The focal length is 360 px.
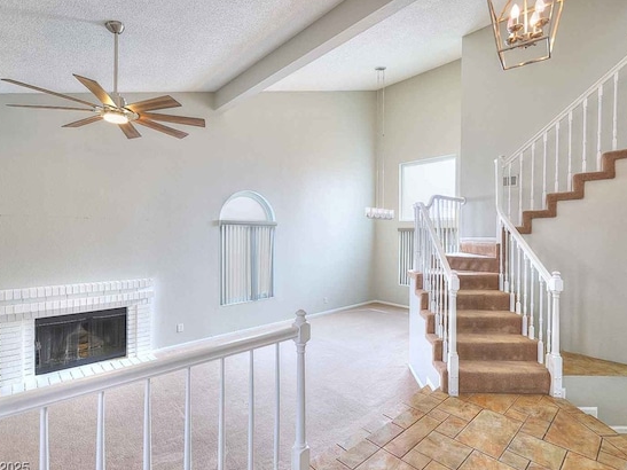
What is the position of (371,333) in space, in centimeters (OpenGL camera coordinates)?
(98, -164, -597)

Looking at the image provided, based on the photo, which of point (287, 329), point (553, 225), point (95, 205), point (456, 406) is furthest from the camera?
point (95, 205)

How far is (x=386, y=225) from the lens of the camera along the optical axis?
805 cm

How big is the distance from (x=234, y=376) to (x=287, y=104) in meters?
4.79

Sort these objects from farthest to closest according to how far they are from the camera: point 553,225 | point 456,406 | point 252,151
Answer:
point 252,151 > point 553,225 > point 456,406

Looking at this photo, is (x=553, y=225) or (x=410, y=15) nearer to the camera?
(x=553, y=225)

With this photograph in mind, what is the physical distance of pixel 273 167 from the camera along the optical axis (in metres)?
6.51

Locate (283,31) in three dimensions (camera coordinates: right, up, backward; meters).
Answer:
(-0.30, 2.05, -3.66)

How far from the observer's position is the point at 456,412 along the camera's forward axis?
109 inches

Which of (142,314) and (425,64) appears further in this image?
(425,64)

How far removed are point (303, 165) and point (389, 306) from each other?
3572 mm

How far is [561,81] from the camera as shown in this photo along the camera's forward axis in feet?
15.3

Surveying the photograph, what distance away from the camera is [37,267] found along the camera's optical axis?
4365 mm

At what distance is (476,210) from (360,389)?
336 cm

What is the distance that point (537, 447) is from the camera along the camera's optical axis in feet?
7.52

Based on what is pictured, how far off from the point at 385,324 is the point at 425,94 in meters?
4.63

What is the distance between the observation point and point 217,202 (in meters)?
5.81

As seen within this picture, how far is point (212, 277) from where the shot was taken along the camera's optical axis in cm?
578

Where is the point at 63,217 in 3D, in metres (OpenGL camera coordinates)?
(-3.03, 0.21, -4.54)

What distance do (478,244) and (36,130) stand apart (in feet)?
18.8

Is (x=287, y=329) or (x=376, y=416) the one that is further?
(x=376, y=416)

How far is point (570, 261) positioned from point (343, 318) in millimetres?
4174

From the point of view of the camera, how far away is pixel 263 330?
6342 millimetres
